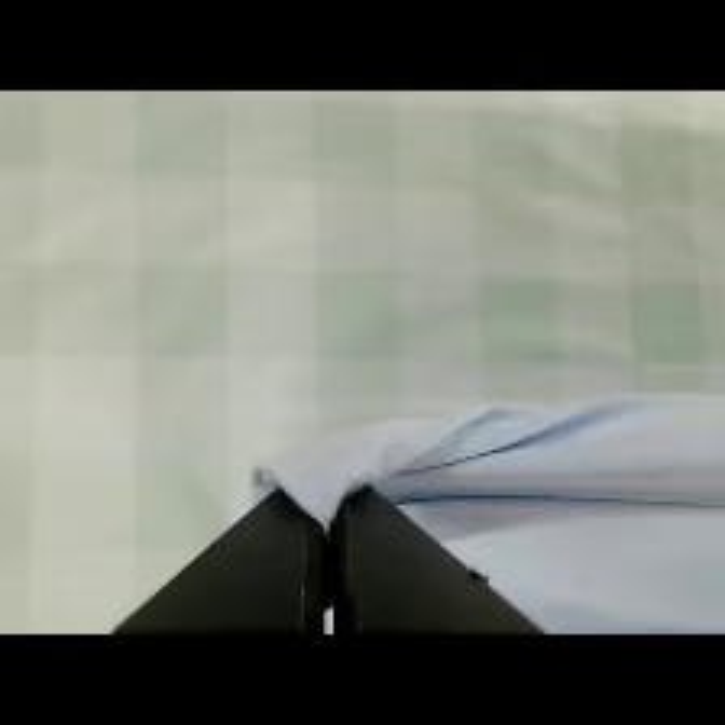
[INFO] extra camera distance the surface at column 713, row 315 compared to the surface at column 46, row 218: 59mm
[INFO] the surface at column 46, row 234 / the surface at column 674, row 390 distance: 294mm
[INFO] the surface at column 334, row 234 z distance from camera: 349mm
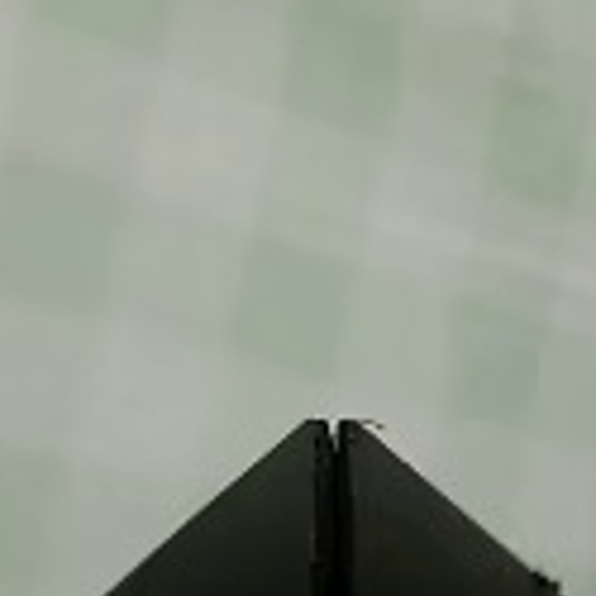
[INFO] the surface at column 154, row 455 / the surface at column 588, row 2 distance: 218mm
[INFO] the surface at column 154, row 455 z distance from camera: 337mm
